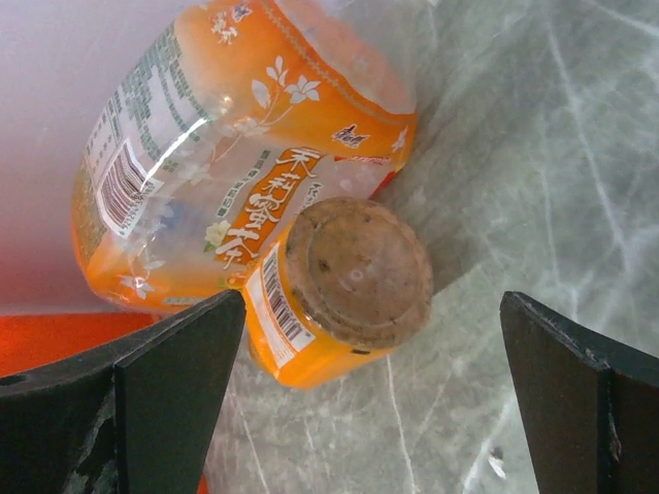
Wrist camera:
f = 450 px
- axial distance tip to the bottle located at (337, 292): 0.3 in
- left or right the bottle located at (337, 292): Left
